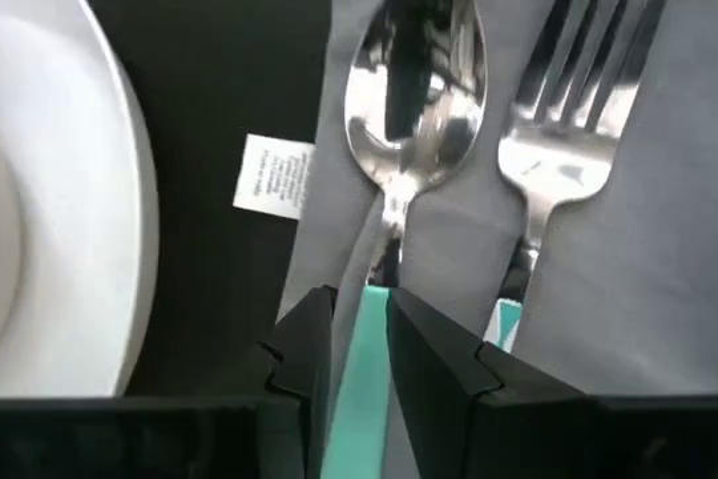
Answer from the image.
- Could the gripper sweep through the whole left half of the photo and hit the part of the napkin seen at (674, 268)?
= no
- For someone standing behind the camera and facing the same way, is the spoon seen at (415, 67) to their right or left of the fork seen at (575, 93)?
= left
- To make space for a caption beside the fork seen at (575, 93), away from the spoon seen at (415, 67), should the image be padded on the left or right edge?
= right
